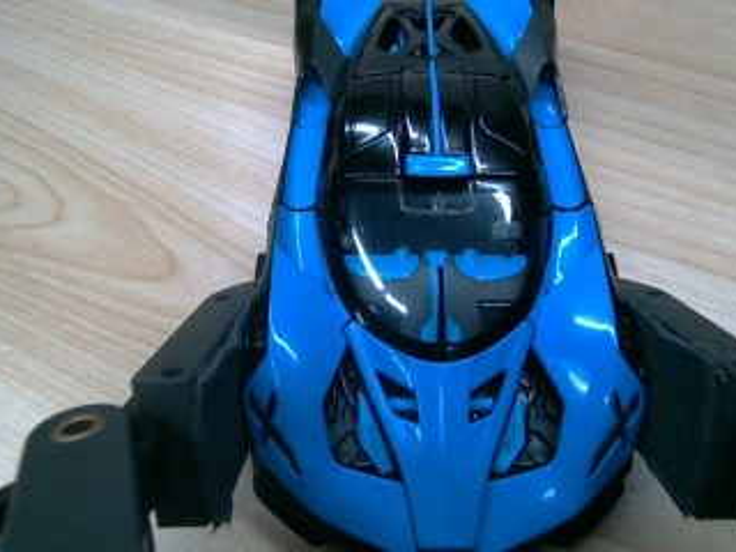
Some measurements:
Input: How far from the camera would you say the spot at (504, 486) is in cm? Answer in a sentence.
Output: That's 6.6 cm.
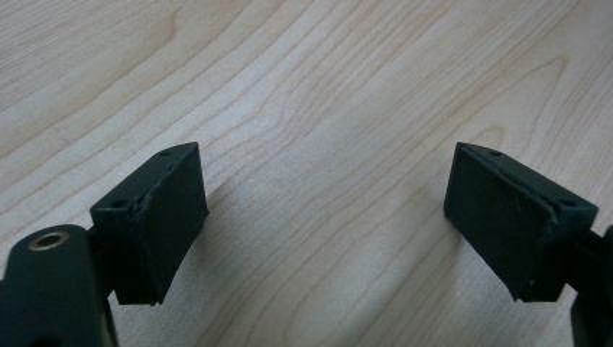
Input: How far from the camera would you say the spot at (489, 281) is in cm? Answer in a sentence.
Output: That's 9.9 cm.
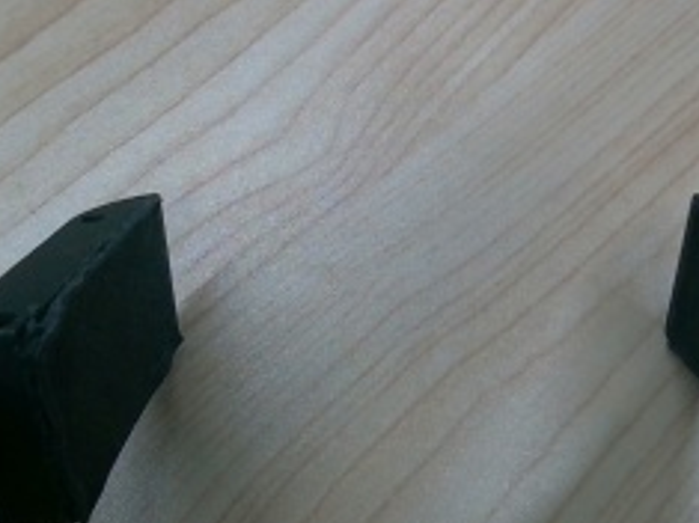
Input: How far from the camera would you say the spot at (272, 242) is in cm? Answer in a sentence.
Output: That's 11.4 cm.
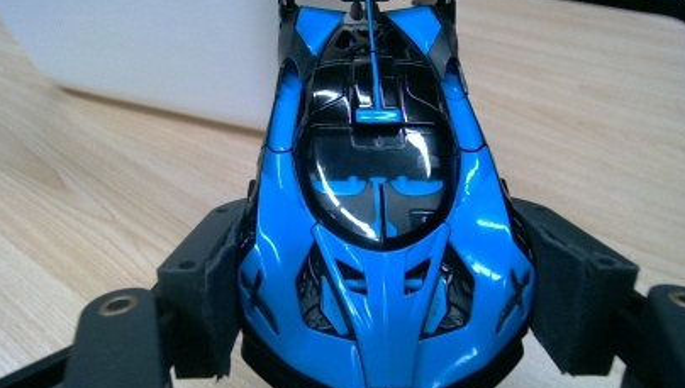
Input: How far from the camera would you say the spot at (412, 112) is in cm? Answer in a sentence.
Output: That's 8.1 cm.
